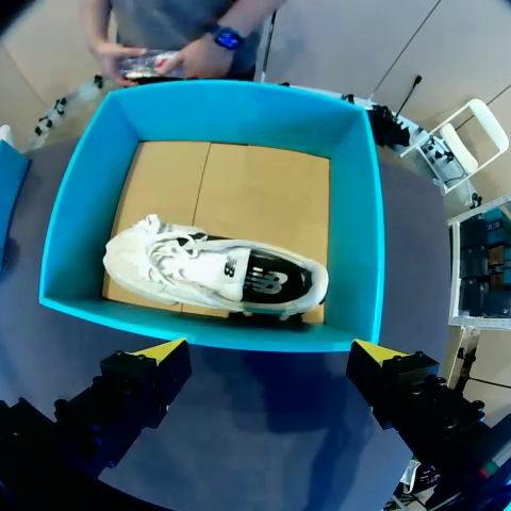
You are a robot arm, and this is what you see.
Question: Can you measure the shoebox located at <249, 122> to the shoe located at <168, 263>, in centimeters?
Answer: 23.5 cm

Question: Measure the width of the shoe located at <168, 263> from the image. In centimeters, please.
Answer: 6.9 cm

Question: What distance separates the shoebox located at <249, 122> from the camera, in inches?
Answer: 11.5 in

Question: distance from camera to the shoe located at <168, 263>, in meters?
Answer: 0.224 m

